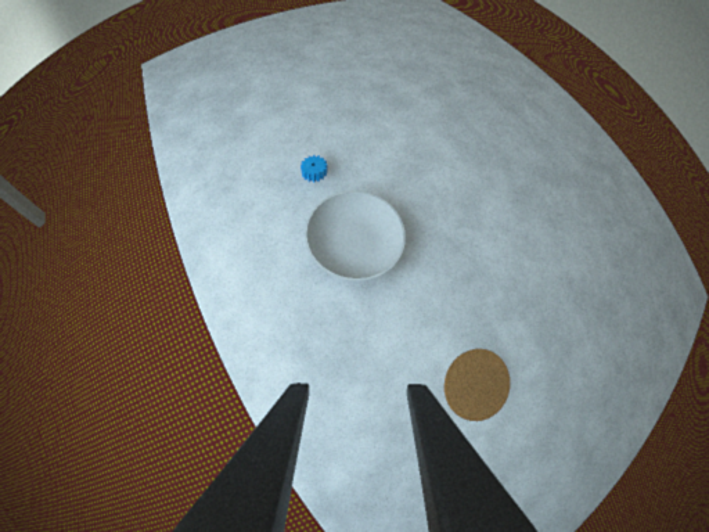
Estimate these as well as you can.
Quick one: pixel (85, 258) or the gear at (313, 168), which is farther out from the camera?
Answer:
pixel (85, 258)
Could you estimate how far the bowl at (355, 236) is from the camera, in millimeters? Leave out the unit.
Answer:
415
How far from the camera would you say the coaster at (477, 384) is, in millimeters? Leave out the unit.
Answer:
352
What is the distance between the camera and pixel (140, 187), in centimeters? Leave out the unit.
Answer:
112.2
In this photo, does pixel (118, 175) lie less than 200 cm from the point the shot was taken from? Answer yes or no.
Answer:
Yes.
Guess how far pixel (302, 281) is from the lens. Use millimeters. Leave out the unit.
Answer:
391
